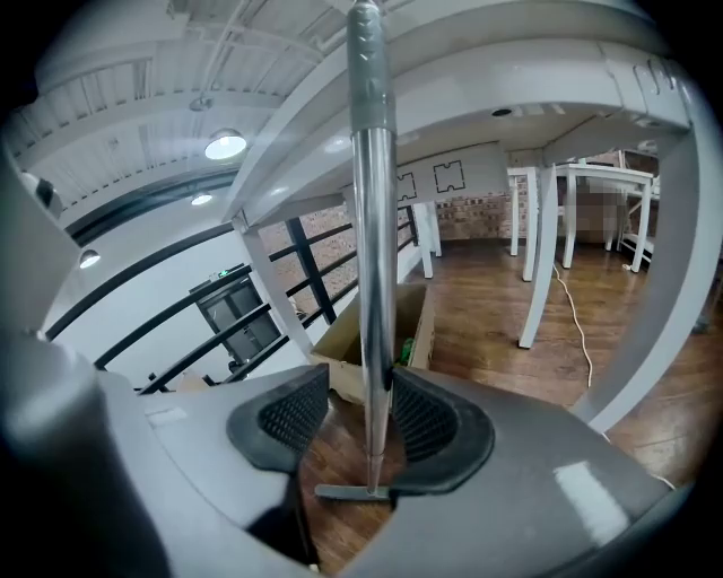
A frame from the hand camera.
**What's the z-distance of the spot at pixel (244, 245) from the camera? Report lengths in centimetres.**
Somewhere near 37.4 cm.

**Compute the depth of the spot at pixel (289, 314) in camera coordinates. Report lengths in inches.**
18.7 in.

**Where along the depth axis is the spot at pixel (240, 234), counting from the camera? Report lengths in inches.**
Close to 14.4 in.

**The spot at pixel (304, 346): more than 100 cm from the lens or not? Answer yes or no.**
no

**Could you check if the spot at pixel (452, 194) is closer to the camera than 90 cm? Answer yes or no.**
yes

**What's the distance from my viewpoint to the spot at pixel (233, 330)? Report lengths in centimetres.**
Close to 53.8 cm.

